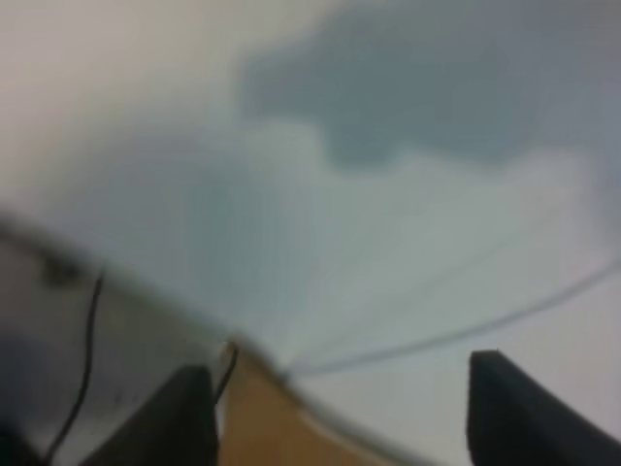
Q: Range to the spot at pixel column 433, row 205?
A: 269 millimeters.
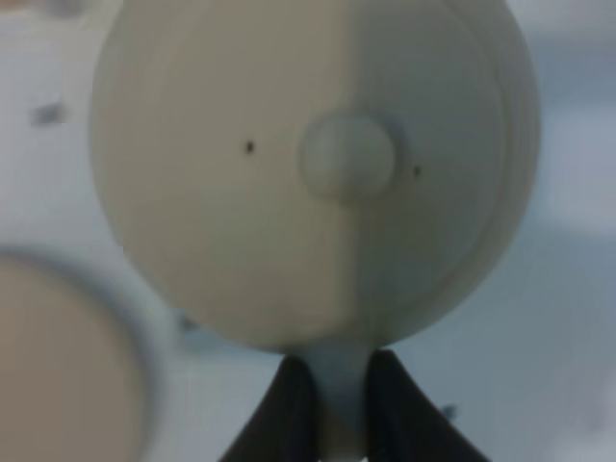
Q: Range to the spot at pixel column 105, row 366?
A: 196 millimeters.
